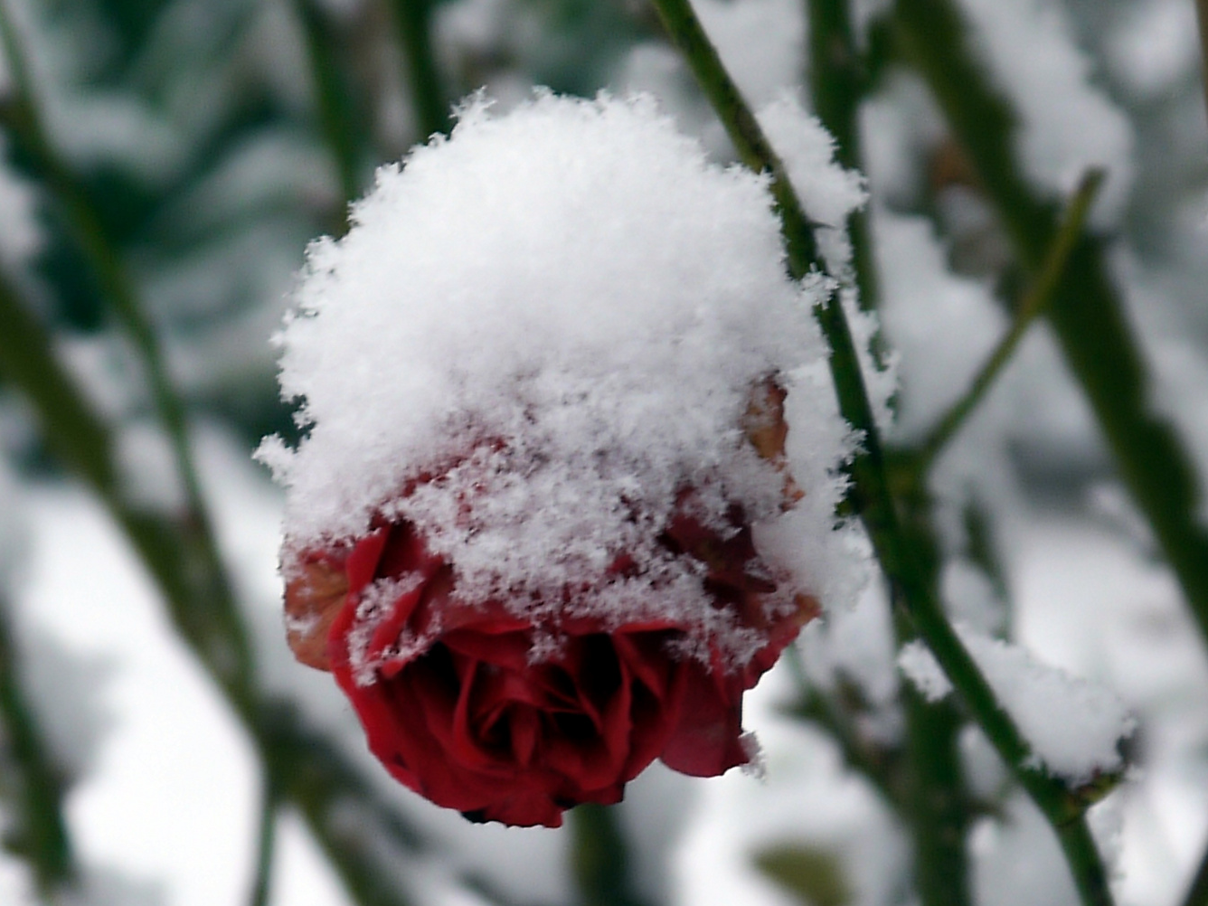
* **the green rose stem @ (1019, 321) real-world length (inches):** 2.1
* **estimated depth of the green rose stem @ (1019, 321) (inches):** 10.8
* **the red rose @ (534, 677) depth estimate (inches):** 8.0
* **the green rose stem @ (1019, 321) to the red rose @ (534, 677) dist (inches):** 4.3
